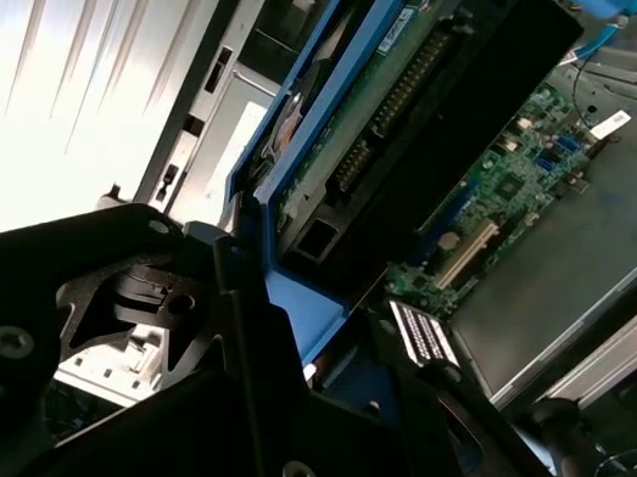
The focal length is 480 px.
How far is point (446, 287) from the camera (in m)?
0.52
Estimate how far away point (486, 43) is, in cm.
9.7
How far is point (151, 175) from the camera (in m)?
0.31
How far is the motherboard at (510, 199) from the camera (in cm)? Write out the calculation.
True span ~ 23.4 cm
Opposite edges: (420, 307), (580, 116)
Span in pixels = sqrt((580 - 420)**2 + (307 - 116)**2) = 249 px
Distance = focal length * true span / span in pixels = 480 * 23.4 / 249 = 45.1 cm
